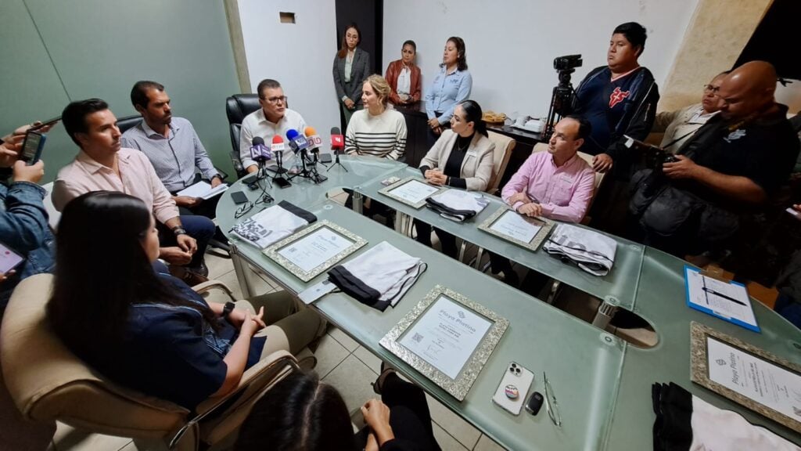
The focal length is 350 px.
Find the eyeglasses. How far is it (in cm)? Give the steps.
Position in the image: (551, 403)
Edges: (543, 372), (558, 427)
Size in the image = √((558 - 543)² + (427 - 372)²) = 57 px
True size ≈ 14.2 cm
Distance from the camera = focal length · true size / size in the image = 350 · 14.2 / 57 = 87.2 cm
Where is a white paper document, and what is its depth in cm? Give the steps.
Position in the image: (446, 335)
Edges: (408, 349), (488, 319)
Size in the image = √((488 - 408)² + (349 - 319)²) = 85 px
True size ≈ 24.2 cm
Distance from the camera = focal length · true size / size in the image = 350 · 24.2 / 85 = 99.6 cm
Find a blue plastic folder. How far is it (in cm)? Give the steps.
Position in the image: (720, 298)
Edges: (684, 277), (759, 326)
Size in the image = √((759 - 684)² + (326 - 277)²) = 90 px
True size ≈ 29.1 cm
Distance from the camera = focal length · true size / size in the image = 350 · 29.1 / 90 = 113.2 cm
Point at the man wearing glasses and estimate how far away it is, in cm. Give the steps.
Position in the image: (268, 123)
Edges: (249, 171), (280, 84)
Size in the image = √((280 - 249)² + (171 - 84)²) = 92 px
True size ≈ 58.4 cm
Distance from the camera = focal length · true size / size in the image = 350 · 58.4 / 92 = 222.2 cm
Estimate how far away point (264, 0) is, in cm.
274.3
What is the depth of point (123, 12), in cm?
215.3
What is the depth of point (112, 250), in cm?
79.9
